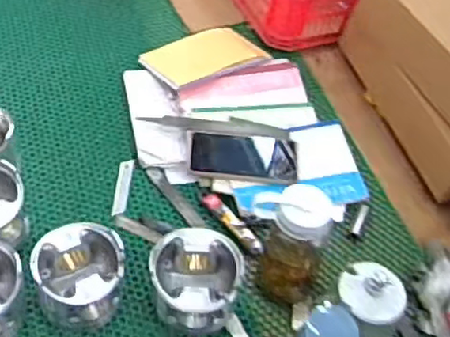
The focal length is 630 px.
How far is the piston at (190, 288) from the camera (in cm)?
80.1
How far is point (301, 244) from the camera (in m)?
0.769
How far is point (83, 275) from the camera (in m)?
0.757
